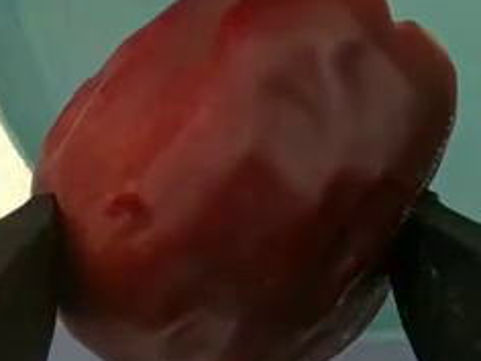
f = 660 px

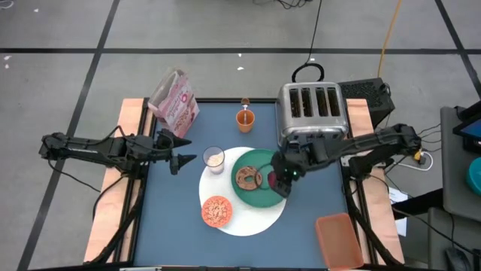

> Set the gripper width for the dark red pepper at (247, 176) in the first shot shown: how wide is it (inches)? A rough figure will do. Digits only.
3
